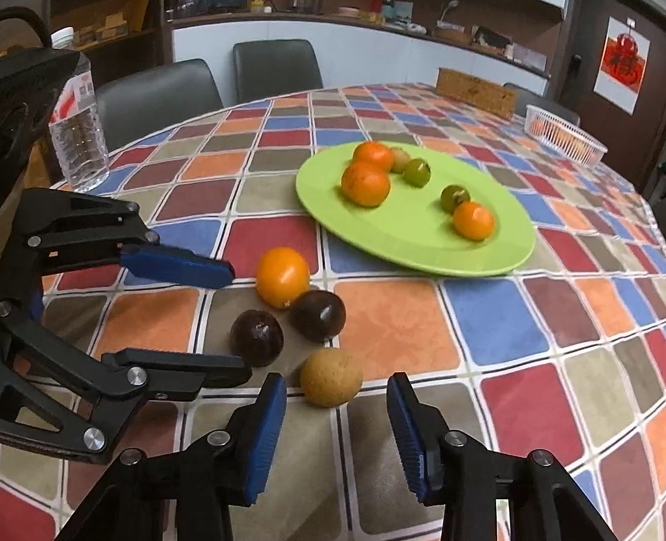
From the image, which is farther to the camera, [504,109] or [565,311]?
[504,109]

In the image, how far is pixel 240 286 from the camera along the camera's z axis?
188mm

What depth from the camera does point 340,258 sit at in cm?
21.1

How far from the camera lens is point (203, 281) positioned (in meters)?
0.15

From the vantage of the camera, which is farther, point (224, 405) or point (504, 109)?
point (504, 109)

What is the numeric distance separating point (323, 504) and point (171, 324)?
12.9 centimetres

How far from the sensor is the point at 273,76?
3.121 feet

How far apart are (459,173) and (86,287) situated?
1.218ft

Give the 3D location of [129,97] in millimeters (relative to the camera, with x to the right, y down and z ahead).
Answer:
(-552, -490, 604)

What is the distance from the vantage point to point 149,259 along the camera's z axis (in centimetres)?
12.5

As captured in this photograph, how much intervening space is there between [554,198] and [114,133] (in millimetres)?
971

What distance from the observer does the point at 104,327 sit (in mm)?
155

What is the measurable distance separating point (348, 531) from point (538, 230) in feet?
1.05

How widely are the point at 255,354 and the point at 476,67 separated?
2047mm

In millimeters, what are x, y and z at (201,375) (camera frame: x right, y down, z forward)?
(-51, 40, 106)

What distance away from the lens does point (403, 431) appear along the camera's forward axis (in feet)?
0.28

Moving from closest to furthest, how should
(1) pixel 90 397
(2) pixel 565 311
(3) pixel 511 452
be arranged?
(1) pixel 90 397
(3) pixel 511 452
(2) pixel 565 311

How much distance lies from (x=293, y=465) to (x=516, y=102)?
4.389 ft

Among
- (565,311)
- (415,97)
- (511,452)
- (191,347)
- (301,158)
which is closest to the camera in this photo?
(511,452)

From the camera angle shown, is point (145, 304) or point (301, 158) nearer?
point (145, 304)

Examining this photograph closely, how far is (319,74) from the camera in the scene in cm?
107.0

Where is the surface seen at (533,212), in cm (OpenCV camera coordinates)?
(23.4, -7.3, 30.1)

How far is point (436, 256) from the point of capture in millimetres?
199
